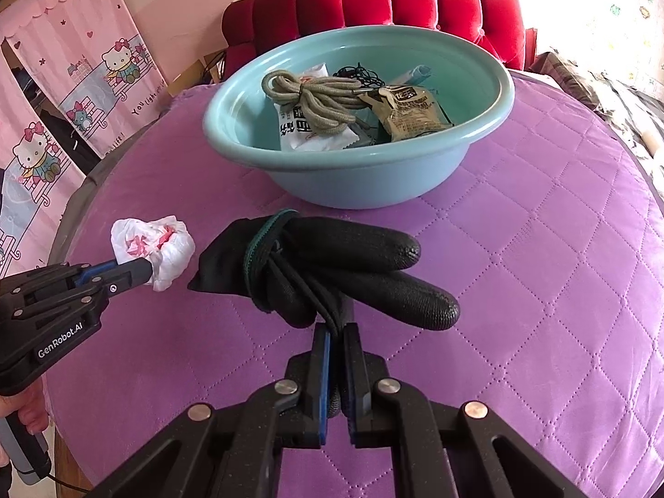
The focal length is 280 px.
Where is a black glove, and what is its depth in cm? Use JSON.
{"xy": [296, 265], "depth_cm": 13.7}
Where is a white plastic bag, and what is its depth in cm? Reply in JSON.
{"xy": [163, 241], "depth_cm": 18.3}
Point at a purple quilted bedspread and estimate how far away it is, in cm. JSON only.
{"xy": [560, 202], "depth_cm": 19.4}
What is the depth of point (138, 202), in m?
0.308
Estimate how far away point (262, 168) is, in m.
0.153
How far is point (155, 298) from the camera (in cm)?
23.3
